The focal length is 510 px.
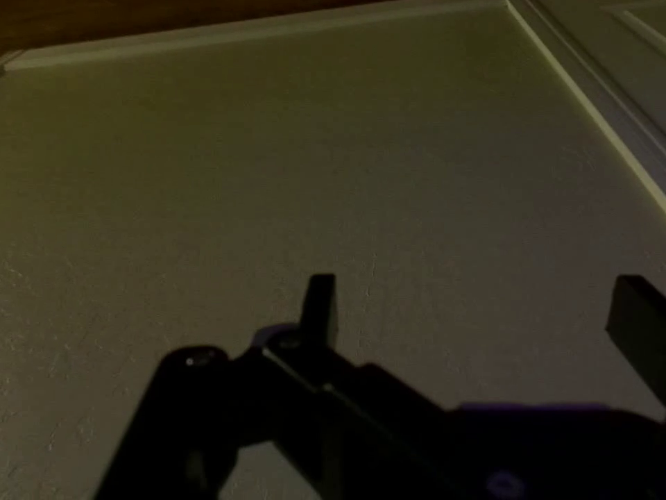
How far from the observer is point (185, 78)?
109.9 cm

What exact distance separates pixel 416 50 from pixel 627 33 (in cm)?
40.6

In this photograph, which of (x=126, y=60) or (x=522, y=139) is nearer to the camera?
(x=522, y=139)

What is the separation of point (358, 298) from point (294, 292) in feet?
0.229

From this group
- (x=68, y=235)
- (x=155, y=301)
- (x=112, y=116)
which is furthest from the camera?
(x=112, y=116)

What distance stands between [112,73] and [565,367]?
1159 millimetres

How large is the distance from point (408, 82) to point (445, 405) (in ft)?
2.189

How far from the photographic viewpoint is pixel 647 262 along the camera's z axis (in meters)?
0.475

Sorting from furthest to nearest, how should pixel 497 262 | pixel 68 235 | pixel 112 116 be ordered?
pixel 112 116 → pixel 68 235 → pixel 497 262

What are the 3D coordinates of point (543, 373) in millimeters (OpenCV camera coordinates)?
(172, 101, 402)

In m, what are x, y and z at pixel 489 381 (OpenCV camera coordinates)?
(0.128, 0.108, 0.407)

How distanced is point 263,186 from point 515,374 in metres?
0.431

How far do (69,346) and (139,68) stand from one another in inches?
33.85

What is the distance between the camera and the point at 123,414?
456 millimetres

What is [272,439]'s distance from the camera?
120 mm

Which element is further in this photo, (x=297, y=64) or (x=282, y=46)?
(x=282, y=46)

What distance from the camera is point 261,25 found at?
1290 mm

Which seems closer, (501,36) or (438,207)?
(438,207)

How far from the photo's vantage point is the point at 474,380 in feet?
1.348

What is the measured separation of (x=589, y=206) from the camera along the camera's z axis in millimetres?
556

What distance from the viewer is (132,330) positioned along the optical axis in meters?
0.537

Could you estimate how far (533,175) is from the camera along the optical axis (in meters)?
0.624

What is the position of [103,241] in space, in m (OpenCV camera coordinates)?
(-0.286, -0.011, 0.669)
